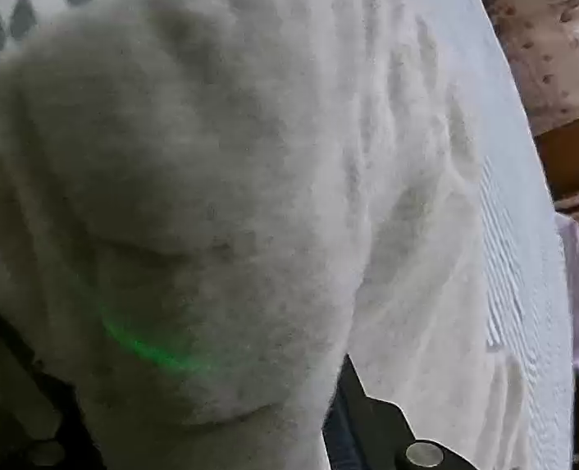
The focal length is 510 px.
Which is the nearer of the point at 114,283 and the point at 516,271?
the point at 114,283

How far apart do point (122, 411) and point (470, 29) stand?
806 mm

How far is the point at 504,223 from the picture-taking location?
479 mm

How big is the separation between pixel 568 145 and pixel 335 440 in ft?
13.16

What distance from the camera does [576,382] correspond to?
203.3 centimetres

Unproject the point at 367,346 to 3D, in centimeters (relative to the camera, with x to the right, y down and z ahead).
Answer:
(2.8, 3.9, 17.3)

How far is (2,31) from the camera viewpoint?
9.0 cm

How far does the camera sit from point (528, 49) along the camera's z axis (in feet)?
10.11

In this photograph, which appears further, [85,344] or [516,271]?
[516,271]

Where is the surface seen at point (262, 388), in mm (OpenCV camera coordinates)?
(-4, 23, 72)

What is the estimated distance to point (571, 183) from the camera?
3547mm

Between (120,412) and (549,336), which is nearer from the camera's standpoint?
(120,412)

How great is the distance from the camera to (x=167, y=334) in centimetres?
6.4

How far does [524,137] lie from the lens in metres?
1.03

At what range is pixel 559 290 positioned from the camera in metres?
1.04

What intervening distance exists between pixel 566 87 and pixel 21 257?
3.83 meters

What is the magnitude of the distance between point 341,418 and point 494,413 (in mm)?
256

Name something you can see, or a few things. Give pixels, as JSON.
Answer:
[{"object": "bunched pants", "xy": [198, 196]}]
